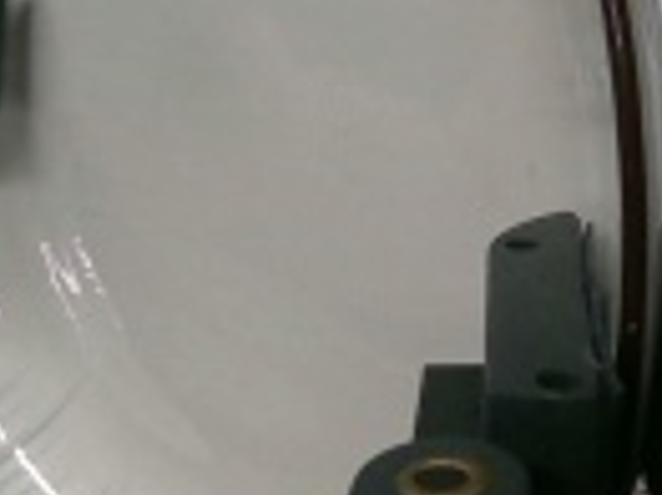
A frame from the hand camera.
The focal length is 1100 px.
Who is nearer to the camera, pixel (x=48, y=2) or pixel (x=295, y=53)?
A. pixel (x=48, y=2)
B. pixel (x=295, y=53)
B. pixel (x=295, y=53)
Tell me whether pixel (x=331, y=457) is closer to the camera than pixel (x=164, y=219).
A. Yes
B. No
A. Yes
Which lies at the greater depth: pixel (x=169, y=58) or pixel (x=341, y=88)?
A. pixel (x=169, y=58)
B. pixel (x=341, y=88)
A. pixel (x=169, y=58)
